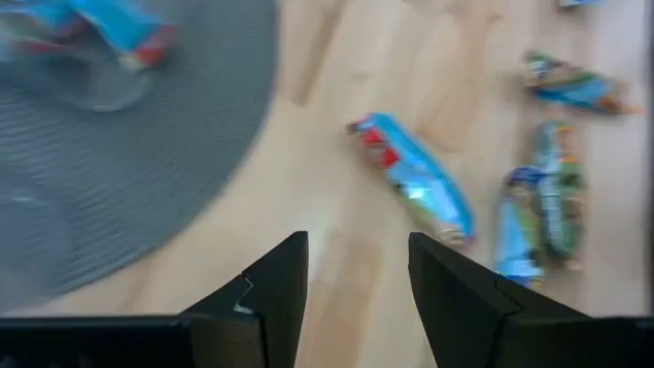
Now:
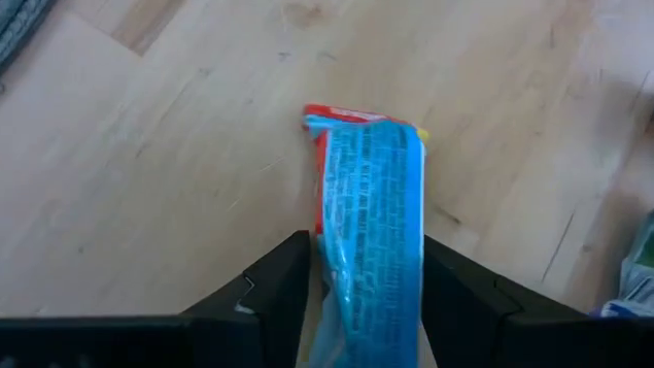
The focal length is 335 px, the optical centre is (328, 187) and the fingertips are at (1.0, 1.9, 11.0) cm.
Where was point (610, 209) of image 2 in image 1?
[520, 135]
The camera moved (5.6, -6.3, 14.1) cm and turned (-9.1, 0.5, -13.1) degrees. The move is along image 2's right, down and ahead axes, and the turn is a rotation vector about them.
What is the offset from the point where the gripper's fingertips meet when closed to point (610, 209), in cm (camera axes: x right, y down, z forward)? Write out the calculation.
Match in image 1: (520, 135)
Lens distortion: small
Corrected for the turn = (520, 135) rotated by (9.1, -0.5, 13.1) degrees = (534, 126)
Disparity in y = 126 − 209 = -83 px
Pixels from centre = 126 − 187 = -61 px
Depth = (focal length × move down − pixels from centre × move ahead) ÷ disparity = (335 × (-6.3) − (-61) × 14.1) ÷ (-83) = (-2110.5 − (-860.1)) ÷ (-83) = -1250.4 ÷ (-83) = 15.1 cm
Right of the camera ≈ 12.9 cm
Down from the camera ≈ 1.0 cm
From the fingertips = (right, down, depth) − fingertips = (12.9, 1.0, 15.1) − (1.0, 1.9, 11.0) = (11.9, -0.9, 4.1) cm
Would the fingertips close on that exact spot? no
